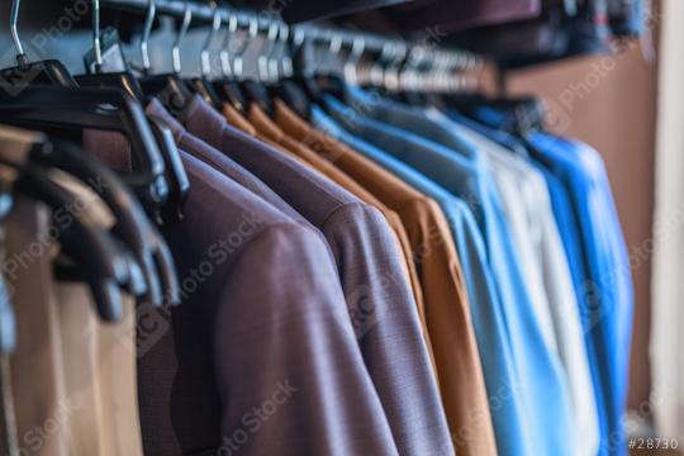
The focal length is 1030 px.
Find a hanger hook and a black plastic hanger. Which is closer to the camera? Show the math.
Hanger hook: at (227, 44), depth ≈ 167.8 cm
Black plastic hanger: at (123, 215), depth ≈ 102.6 cm
Depths: 102.6 < 167.8
Closer: black plastic hanger
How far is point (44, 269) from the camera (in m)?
1.046
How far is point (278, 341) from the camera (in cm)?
115.1
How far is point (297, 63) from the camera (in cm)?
200.3
